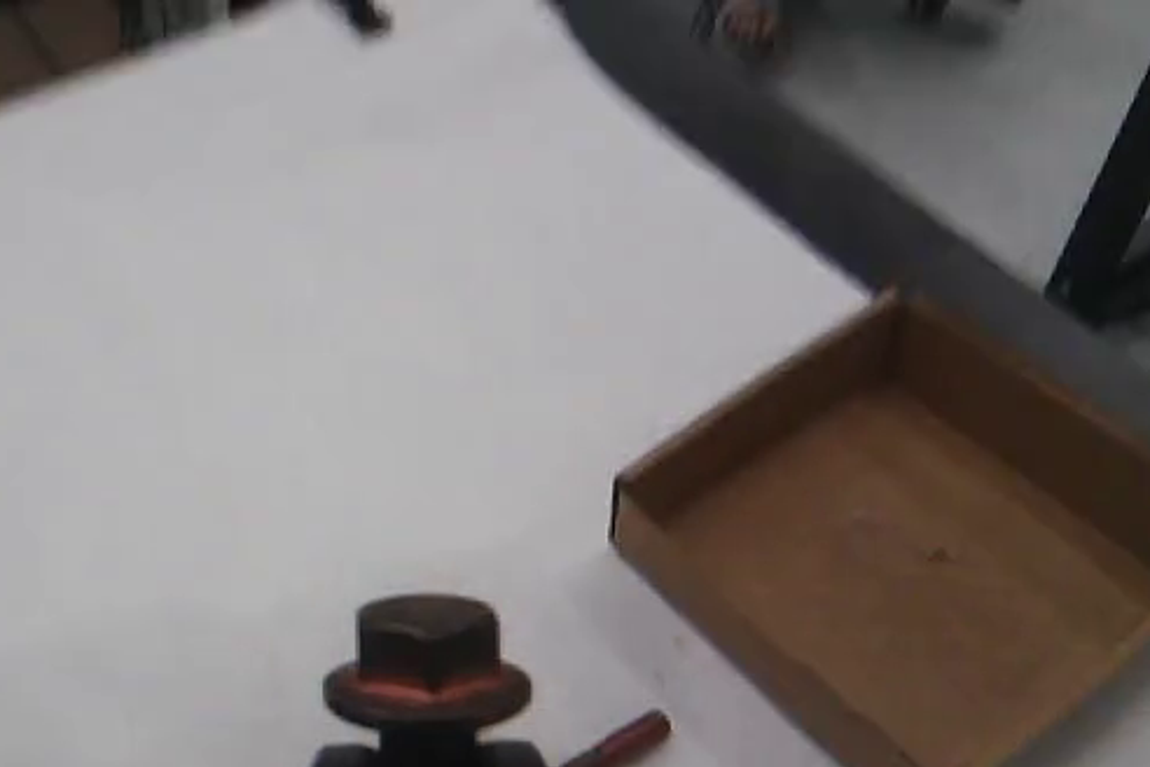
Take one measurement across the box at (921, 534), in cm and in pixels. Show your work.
Actual size ≈ 16.3 cm
Edges: (757, 377), (1090, 695)
Size in pixels = √((1090 − 757)² + (695 − 377)²) = 460 px
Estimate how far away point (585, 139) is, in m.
0.67
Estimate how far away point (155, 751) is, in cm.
43.5
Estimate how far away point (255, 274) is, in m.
0.61
